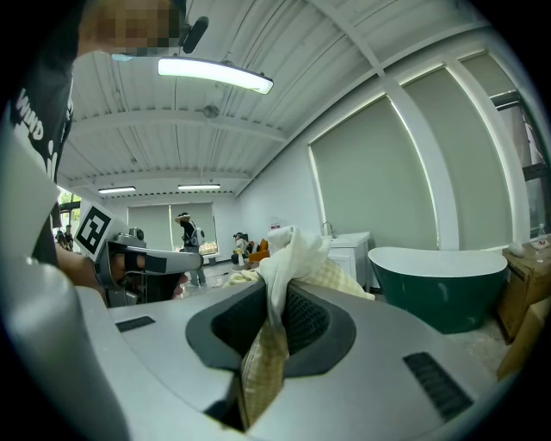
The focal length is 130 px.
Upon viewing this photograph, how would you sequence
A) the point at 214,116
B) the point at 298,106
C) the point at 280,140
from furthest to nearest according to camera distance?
the point at 280,140
the point at 298,106
the point at 214,116

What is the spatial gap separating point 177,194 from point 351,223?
17.517 ft

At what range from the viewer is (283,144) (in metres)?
2.370

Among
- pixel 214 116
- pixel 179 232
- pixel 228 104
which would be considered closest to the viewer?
pixel 214 116

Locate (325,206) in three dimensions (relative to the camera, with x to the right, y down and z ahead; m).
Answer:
(0.808, -0.194, 2.063)

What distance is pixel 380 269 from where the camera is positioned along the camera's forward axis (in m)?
0.793

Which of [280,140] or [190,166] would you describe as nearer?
[280,140]

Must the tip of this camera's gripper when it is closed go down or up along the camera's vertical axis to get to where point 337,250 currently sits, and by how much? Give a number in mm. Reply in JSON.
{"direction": "down", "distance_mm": 292}

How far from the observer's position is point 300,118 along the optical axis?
6.161 feet

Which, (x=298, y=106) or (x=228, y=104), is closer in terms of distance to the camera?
(x=228, y=104)

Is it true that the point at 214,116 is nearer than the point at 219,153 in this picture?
Yes

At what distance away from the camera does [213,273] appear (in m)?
3.296

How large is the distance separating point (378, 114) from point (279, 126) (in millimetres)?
1604

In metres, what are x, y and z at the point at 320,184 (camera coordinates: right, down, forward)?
(0.756, -0.564, 2.100)

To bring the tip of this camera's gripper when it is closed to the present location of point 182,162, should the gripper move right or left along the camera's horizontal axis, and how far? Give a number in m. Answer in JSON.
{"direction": "left", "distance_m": 2.158}

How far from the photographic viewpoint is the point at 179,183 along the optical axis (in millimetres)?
3457

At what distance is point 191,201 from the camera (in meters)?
4.312

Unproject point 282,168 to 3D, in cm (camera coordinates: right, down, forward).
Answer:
(15.0, -109.1, 274.9)

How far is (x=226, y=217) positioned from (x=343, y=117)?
15.318 ft

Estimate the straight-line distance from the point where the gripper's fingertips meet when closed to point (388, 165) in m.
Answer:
1.888

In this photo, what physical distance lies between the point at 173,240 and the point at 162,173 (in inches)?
100.21

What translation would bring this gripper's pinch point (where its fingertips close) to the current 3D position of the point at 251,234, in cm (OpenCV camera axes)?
(-80.6, 50.8, 419.5)

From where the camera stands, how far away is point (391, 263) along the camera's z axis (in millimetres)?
906

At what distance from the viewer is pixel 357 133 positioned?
4.780 ft

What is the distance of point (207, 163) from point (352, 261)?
133.92 inches

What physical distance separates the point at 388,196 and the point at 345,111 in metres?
1.362

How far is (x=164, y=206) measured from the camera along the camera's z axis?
12.730ft
